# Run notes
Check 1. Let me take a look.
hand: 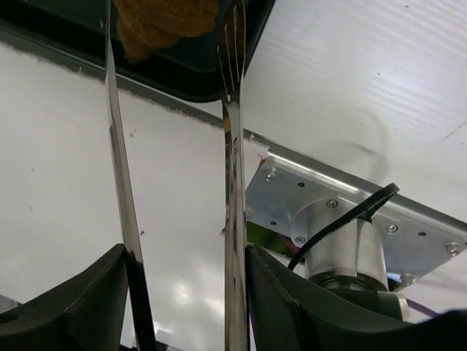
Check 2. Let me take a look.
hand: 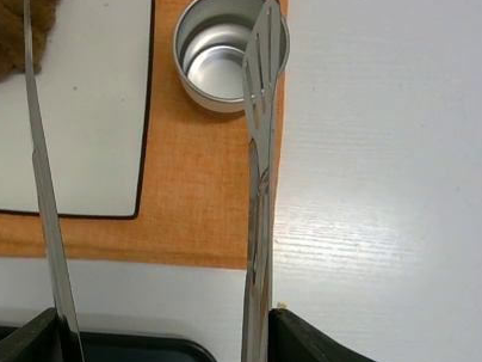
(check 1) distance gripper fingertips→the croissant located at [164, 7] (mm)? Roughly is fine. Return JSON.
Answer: {"value_mm": 147}
